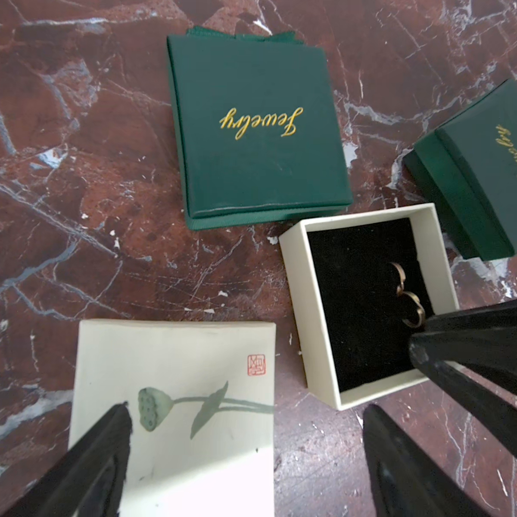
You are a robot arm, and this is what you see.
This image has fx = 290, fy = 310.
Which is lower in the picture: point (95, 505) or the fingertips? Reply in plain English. Point (95, 505) is lower in the picture.
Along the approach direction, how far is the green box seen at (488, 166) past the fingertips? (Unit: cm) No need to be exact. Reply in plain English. Only counting the approach direction, the green box seen at (488, 166) is forward of the fingertip plane by 12 cm.
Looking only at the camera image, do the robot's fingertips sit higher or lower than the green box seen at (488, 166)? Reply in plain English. In the camera image, the robot's fingertips appear lower than the green box seen at (488, 166).
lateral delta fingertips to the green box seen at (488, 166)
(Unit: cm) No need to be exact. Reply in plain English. Centering the tool tip on the green box seen at (488, 166) calls for a sideways translation of 14 cm to the right.
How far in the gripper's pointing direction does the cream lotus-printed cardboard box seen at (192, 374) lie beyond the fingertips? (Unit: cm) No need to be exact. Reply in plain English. The approach-axis offset between the TCP and the cream lotus-printed cardboard box seen at (192, 374) is 3 cm.
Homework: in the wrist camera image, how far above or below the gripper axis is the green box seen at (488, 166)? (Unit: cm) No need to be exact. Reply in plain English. The up/down move of the end effector in its own frame that lines it up with the green box seen at (488, 166) is 6 cm up.
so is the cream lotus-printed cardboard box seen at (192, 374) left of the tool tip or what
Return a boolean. True
